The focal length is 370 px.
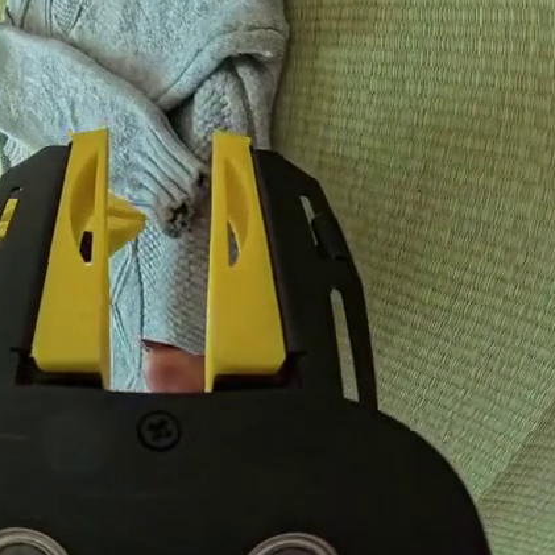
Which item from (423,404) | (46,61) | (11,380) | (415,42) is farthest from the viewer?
(46,61)

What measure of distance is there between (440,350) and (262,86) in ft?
0.634

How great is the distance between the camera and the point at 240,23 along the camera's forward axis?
18.1 cm

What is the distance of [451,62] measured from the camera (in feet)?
0.550

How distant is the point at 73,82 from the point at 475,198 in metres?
0.378

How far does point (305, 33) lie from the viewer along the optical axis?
0.660 feet

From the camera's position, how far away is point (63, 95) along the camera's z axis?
32.3 cm

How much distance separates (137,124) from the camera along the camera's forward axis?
266 millimetres

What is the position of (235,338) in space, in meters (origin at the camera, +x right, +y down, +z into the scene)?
(-0.008, 0.012, 0.073)

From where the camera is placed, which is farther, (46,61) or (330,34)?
(46,61)

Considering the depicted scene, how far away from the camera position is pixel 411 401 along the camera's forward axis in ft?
0.786

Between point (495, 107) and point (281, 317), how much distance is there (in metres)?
0.165

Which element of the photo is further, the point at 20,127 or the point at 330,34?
the point at 20,127

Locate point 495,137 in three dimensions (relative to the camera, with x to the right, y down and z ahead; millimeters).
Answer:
(115, -59, 170)

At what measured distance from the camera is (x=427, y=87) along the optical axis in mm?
179

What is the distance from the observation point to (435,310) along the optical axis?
0.705 ft

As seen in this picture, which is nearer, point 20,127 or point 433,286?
point 433,286

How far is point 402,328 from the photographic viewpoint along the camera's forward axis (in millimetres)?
229

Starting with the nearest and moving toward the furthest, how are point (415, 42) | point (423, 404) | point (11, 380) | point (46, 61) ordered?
point (11, 380), point (415, 42), point (423, 404), point (46, 61)

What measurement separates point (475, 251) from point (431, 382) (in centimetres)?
8.3

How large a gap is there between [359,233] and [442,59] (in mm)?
109

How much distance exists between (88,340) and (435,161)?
188mm

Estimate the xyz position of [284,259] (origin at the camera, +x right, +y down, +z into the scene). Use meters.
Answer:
(0.001, -0.004, 0.085)
